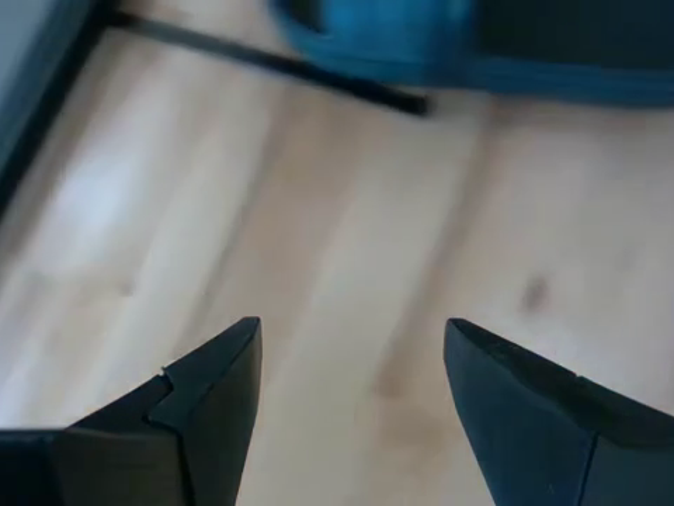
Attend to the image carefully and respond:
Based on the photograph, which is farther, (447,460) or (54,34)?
(54,34)

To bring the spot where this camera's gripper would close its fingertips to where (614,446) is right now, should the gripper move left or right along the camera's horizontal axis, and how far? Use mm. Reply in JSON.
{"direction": "right", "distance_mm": 29}

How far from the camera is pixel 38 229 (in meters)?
0.266

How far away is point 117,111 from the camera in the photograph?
276mm

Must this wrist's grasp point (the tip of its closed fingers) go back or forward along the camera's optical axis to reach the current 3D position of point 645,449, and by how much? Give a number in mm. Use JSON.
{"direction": "back", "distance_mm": 58}

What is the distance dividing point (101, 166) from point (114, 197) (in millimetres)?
24

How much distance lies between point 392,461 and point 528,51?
19.8 cm

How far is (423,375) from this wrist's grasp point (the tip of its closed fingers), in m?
0.113

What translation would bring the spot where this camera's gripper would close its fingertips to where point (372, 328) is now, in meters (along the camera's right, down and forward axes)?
(0.013, 0.016, 0.110)

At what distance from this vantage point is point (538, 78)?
21.5cm

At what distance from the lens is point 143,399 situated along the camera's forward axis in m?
0.064

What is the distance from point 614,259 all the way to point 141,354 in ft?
0.777

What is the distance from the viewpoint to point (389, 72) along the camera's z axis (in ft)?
0.757

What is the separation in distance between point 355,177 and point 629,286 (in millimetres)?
135

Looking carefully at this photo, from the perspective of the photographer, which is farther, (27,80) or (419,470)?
(27,80)

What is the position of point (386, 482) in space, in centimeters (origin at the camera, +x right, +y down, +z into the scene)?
(2.2, 10.2, 20.1)

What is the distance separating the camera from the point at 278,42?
0.266 m

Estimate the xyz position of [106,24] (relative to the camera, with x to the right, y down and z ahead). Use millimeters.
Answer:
(-152, -150, 289)

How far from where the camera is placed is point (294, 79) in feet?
0.849

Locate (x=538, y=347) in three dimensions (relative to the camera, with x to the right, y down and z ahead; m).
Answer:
(0.089, 0.042, 0.207)

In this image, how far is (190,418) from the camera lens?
6.0 centimetres

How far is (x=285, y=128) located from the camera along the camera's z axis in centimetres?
25.2

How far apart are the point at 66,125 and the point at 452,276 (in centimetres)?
25.4

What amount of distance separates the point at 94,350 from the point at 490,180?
227mm
